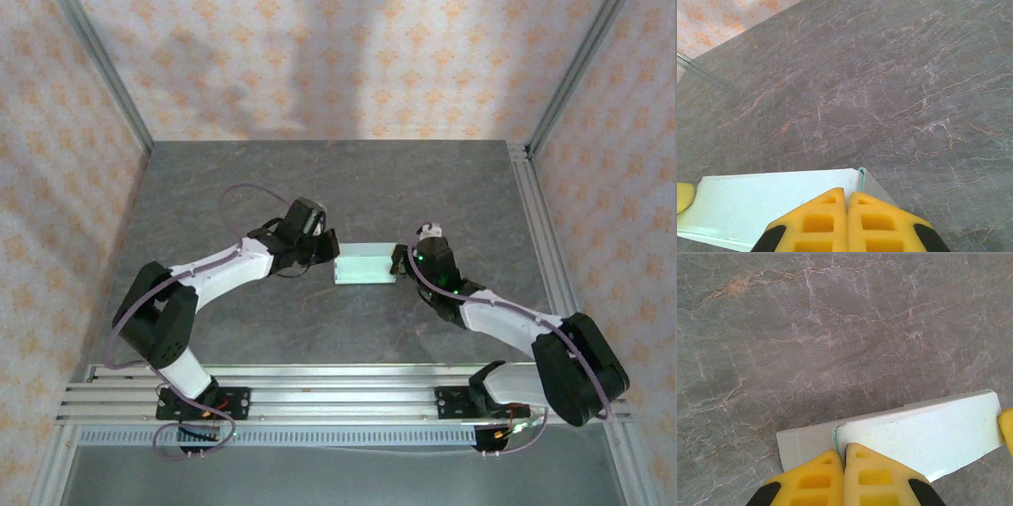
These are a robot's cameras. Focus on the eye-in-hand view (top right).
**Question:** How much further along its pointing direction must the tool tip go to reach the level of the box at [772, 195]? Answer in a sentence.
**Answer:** The box at [772, 195] lies ahead of the gripper tips, along the gripper axis, by 25 millimetres.

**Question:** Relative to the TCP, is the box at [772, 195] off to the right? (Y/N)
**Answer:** N

